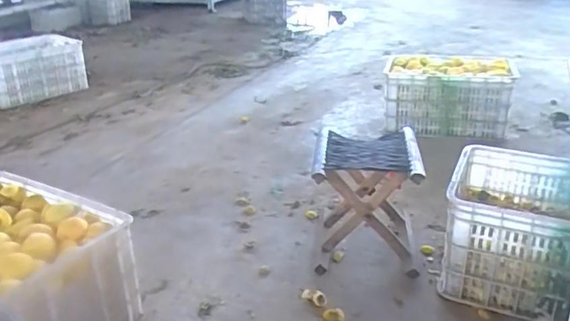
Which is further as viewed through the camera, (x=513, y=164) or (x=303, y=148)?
(x=303, y=148)

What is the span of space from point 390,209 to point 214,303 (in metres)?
0.65

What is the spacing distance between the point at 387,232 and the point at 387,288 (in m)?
0.18

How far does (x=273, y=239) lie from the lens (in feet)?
5.29

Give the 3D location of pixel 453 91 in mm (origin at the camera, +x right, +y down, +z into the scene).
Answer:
(730, -299, 2292)

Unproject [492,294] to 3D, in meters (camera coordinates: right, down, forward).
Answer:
(0.502, 0.323, 1.279)

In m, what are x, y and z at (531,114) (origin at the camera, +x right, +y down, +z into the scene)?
(1.242, -0.233, 2.672)

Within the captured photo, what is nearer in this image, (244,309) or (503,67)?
(244,309)

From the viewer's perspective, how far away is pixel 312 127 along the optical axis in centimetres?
247.8

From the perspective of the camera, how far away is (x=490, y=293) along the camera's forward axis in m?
1.28

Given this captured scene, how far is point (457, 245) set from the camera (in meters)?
1.27

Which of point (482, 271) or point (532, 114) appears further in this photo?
point (532, 114)

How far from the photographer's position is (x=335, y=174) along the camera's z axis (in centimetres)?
134.8

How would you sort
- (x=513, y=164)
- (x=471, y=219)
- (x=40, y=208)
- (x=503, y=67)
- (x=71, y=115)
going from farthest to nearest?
(x=71, y=115), (x=503, y=67), (x=513, y=164), (x=40, y=208), (x=471, y=219)

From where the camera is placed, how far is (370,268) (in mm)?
1456

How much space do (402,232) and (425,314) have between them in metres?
0.35

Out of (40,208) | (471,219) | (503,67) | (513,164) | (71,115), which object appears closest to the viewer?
(471,219)

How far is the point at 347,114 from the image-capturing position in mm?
2732

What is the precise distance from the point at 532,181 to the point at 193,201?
1078mm

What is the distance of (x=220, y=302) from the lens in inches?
52.96

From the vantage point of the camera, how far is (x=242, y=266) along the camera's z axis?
1476 mm

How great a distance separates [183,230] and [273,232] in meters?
0.28

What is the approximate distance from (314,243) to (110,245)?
2.046 feet
